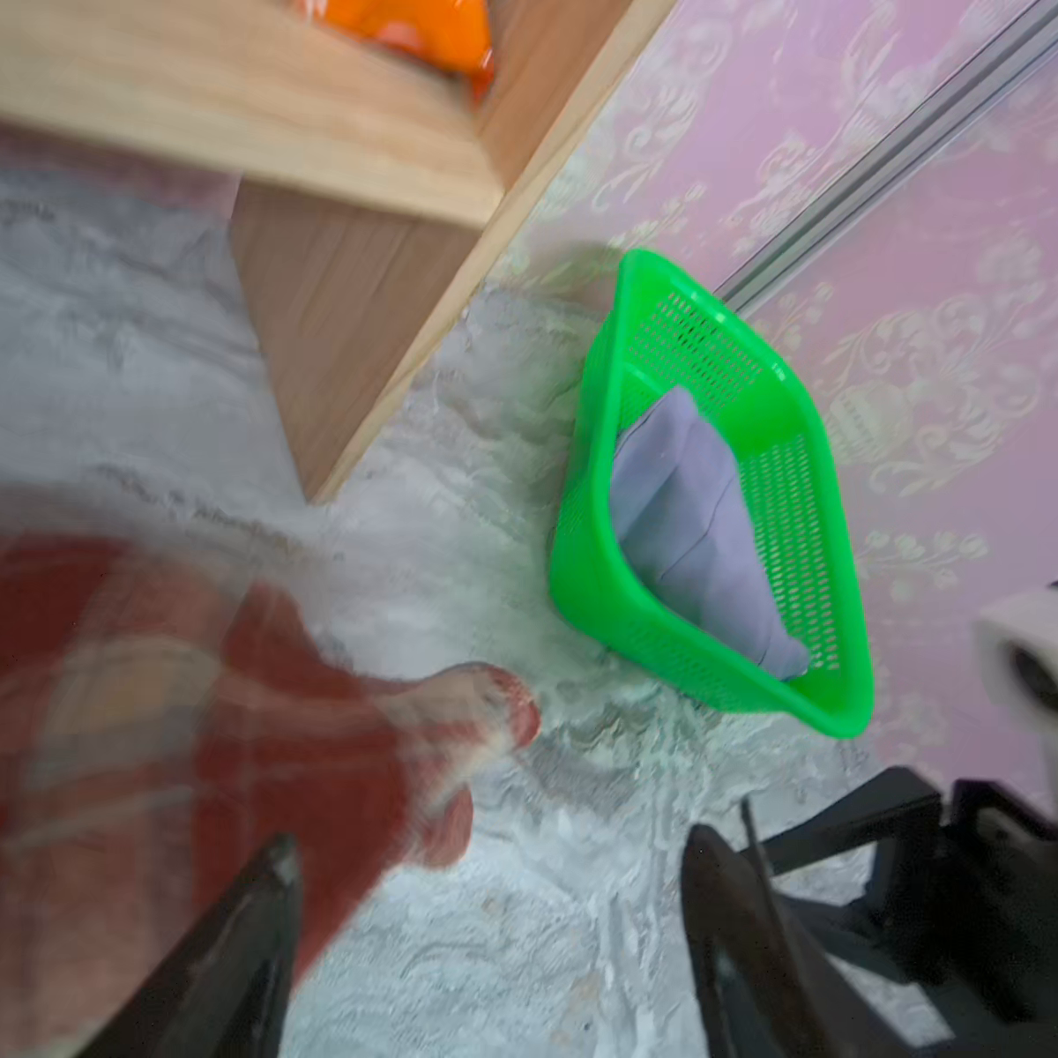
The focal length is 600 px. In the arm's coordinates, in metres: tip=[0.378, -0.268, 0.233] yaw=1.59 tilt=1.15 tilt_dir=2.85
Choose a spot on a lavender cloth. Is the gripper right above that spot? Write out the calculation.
Lavender cloth: at (680, 509)
Where the gripper would land: (201, 907)
Error right in the image ≈ 0.241 m
Error up in the image ≈ 0.225 m
Image right, in the arm's axes = (cos(yaw), sin(yaw)) = (cos(1.59), sin(1.59)) = (-0.019, 1.000)
Image up, in the arm's axes = (-sin(yaw), cos(yaw)) = (-1.000, -0.019)
Move = error right × image right + error up × image up = 0.241 × (-0.019, 1.000) + 0.225 × (-1.000, -0.019) = (-0.230, 0.237) m
Target = tip + move = (0.378, -0.268) + (-0.230, 0.237) = (0.148, -0.031) m
Distance to move = √((-0.230)² + 0.237²) = 0.330 m
Lined up (within 0.02 m)? 0.330 ≥ 0.02, so no
